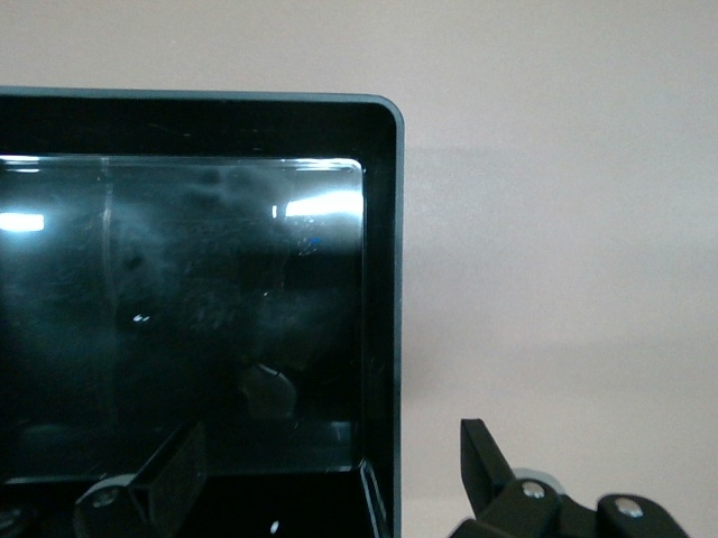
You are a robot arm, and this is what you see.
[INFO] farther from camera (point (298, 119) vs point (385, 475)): point (385, 475)
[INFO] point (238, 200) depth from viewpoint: 294 mm
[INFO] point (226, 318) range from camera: 300 mm
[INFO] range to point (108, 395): 300 mm
